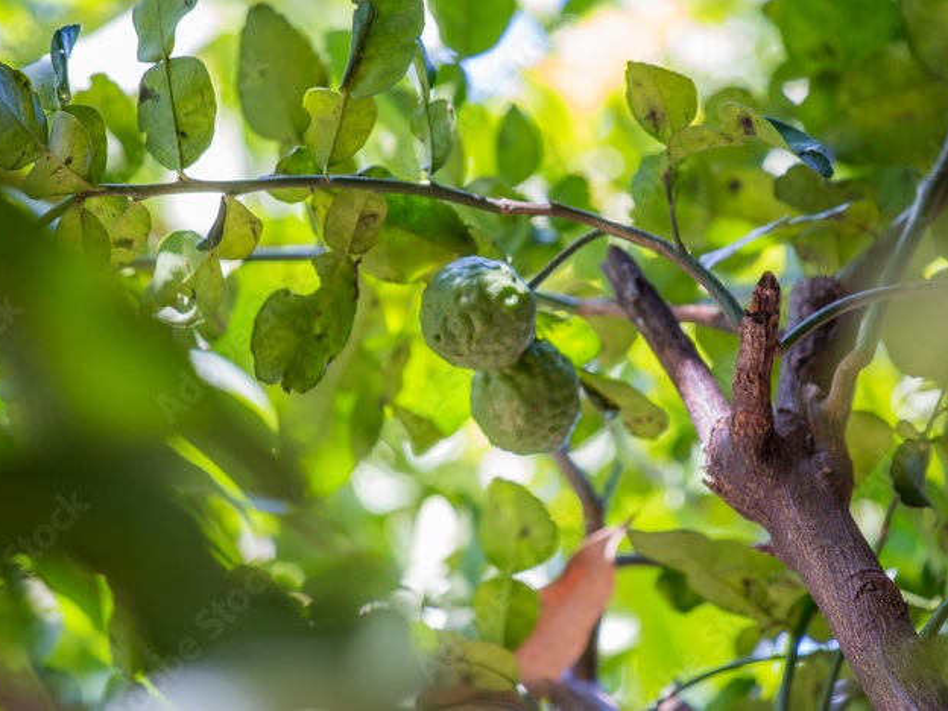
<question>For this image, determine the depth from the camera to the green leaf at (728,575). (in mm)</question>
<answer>527</answer>
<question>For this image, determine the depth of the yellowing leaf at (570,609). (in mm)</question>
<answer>543</answer>
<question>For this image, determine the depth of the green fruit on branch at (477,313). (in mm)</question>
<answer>450</answer>
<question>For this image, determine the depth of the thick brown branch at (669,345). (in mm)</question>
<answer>465</answer>
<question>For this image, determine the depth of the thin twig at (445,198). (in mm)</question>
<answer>452</answer>
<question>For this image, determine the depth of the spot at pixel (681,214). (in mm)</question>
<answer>592</answer>
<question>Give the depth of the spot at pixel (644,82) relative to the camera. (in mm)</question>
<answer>447</answer>
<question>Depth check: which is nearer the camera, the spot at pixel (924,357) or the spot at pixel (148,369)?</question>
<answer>spot at pixel (148,369)</answer>
